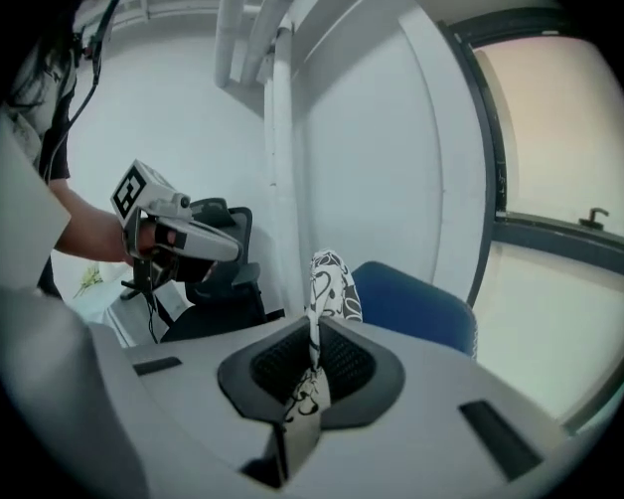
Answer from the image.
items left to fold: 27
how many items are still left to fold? 27 items
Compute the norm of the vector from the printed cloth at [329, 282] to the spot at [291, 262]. 64.5 cm.
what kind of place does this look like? a white-walled room indoors
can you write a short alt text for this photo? a gripper's view of black and white patterned fabric in a white-walled room, with a person holding a device at the left.
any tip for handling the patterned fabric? grip it gently and don't snag it
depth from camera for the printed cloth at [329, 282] 12.0 cm.
